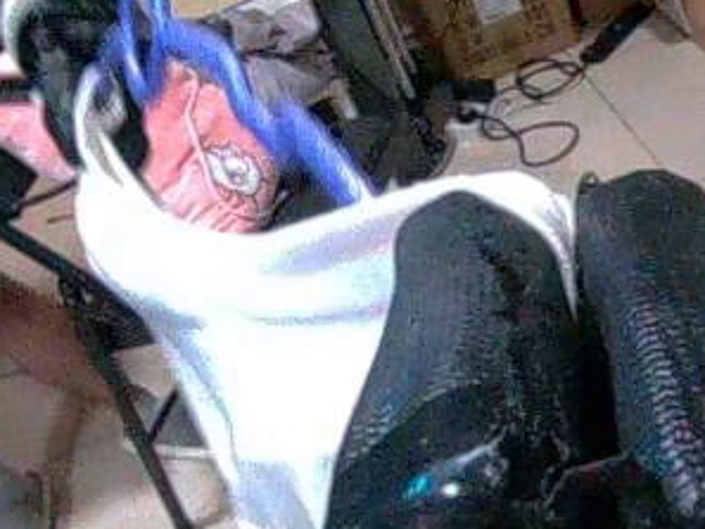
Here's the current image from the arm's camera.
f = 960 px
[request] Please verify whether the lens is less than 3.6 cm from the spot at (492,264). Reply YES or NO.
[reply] NO
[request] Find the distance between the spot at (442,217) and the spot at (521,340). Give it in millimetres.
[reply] 20 mm
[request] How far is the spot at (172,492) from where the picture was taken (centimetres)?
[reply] 133.7 cm
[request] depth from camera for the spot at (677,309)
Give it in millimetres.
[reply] 69 mm
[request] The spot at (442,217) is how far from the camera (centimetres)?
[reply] 8.6 cm
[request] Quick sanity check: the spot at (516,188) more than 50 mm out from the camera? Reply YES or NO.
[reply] YES
